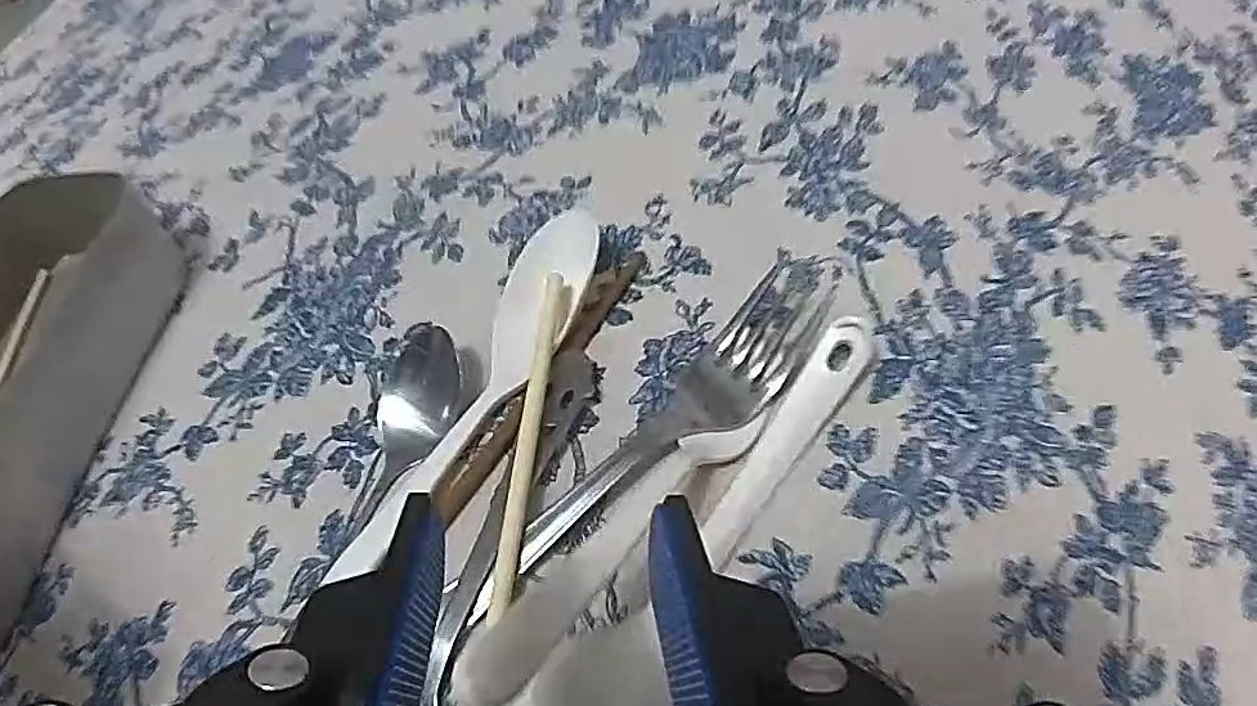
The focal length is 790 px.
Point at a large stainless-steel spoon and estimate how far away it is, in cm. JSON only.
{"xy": [418, 408], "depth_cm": 24.3}
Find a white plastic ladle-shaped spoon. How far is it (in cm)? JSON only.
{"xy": [568, 244], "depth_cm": 26.0}
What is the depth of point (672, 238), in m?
0.277
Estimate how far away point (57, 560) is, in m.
0.252
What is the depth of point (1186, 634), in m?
0.150
